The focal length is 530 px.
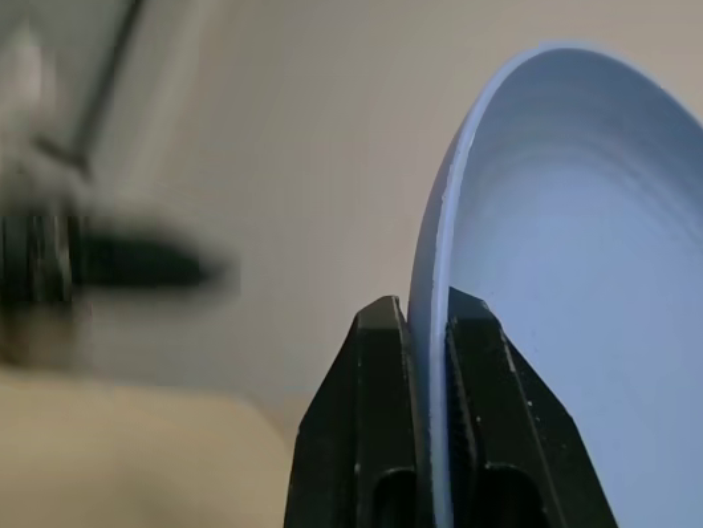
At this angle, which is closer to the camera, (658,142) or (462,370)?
(462,370)

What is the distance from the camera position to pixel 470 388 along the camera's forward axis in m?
0.066

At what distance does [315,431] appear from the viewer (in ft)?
0.211

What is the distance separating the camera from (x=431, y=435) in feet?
0.225

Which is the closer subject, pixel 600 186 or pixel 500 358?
pixel 500 358

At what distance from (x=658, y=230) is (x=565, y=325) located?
66 millimetres

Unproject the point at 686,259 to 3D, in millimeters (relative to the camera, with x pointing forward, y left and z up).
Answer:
(181, -118, 2)

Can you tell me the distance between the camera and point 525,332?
0.427 feet

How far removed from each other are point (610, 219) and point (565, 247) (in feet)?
0.094

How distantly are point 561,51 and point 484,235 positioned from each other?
0.163 feet

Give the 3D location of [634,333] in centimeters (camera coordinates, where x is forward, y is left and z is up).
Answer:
(15.8, -8.8, -2.2)

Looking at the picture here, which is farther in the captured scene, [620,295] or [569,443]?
[620,295]

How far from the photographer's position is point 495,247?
0.129m

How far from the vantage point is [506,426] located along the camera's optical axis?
62mm

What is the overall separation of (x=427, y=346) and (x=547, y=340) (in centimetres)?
7.3

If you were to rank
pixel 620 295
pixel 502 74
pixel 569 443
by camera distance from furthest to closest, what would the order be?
pixel 620 295 → pixel 502 74 → pixel 569 443

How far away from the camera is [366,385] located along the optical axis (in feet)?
0.217

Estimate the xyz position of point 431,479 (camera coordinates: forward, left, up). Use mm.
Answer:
(67, -10, -28)

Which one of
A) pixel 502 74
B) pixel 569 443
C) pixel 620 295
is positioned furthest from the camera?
pixel 620 295

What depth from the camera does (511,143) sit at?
13.1 centimetres

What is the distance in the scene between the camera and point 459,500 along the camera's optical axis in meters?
0.064
